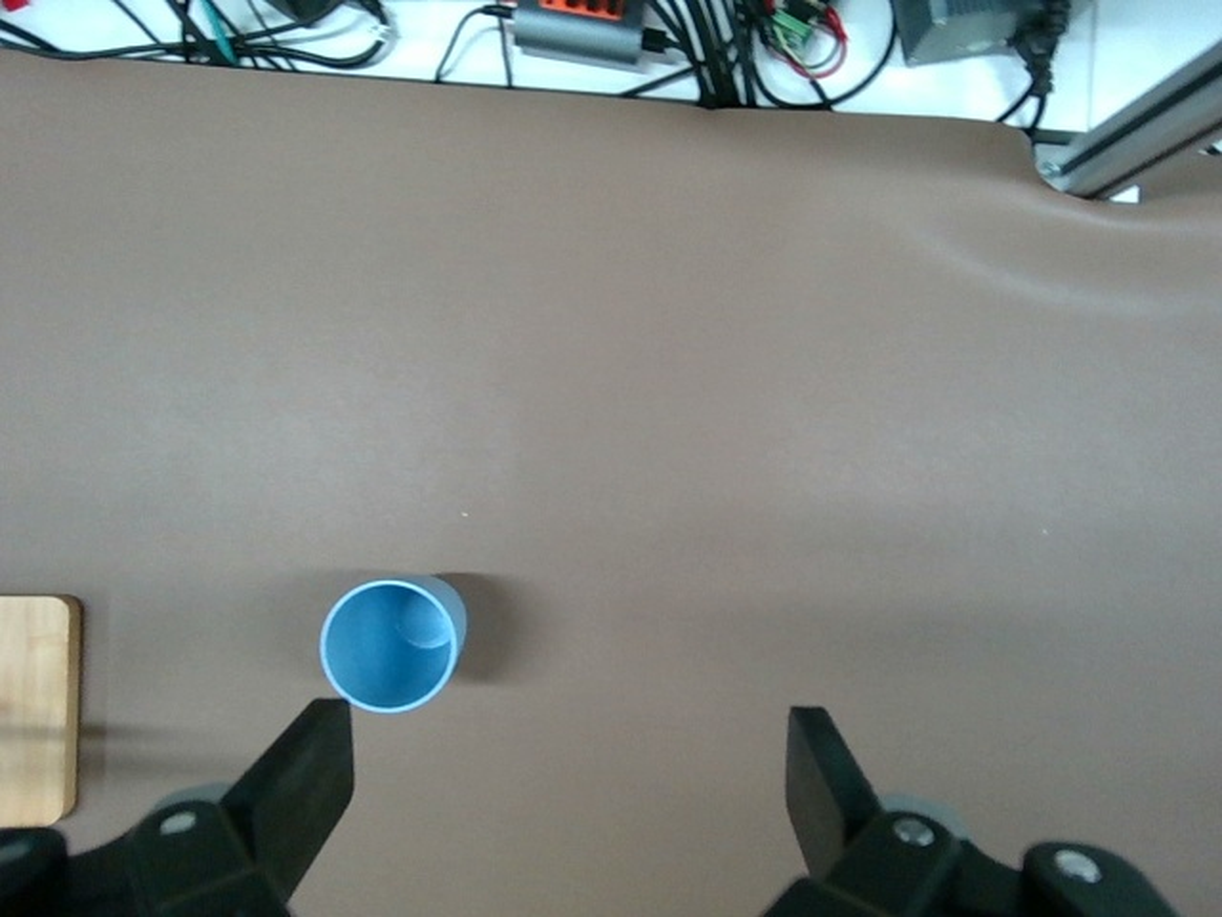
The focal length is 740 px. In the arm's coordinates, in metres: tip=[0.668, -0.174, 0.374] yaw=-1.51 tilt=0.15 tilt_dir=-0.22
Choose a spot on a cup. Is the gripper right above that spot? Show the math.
Cup: at (392, 639)
Going straight down, the gripper lands at: (583, 582)
Gap right in the image ≈ -0.136 m
Gap up in the image ≈ -0.035 m
Image right, in the arm's axes = (cos(yaw), sin(yaw)) = (cos(-1.51), sin(-1.51)) = (0.061, -0.998)
Image up, in the arm's axes = (-sin(yaw), cos(yaw)) = (0.998, 0.061)
Move = gap right · image right + gap up · image up = -0.136 · (0.061, -0.998) + (-0.035) · (0.998, 0.061) = (-0.043, 0.134) m
New position = tip + move = (0.668, -0.174) + (-0.043, 0.134) = (0.625, -0.040) m
Distance to move = √((-0.043)² + 0.134²) = 0.141 m
Lined up (within 0.02 m)? 0.141 ≥ 0.02, so no
